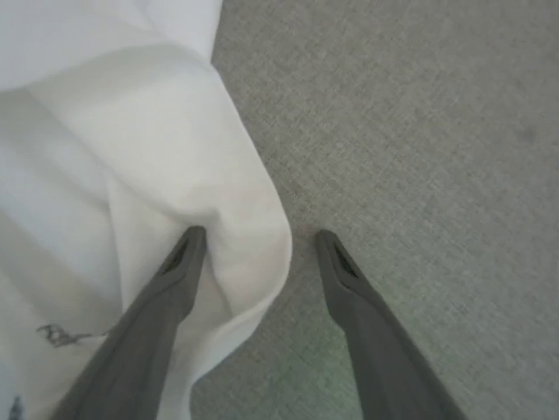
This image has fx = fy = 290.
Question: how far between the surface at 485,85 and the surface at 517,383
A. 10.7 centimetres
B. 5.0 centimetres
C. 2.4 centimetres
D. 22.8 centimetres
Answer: A. 10.7 centimetres

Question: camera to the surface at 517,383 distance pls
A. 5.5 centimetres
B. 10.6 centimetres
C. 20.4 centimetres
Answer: B. 10.6 centimetres

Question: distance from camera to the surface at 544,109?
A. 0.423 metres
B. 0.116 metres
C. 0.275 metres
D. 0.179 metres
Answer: B. 0.116 metres

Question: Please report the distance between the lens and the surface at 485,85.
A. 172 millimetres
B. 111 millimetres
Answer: B. 111 millimetres

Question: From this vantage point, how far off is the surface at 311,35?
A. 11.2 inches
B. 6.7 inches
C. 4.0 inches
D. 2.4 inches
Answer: C. 4.0 inches

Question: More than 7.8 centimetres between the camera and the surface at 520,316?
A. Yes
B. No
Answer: A. Yes

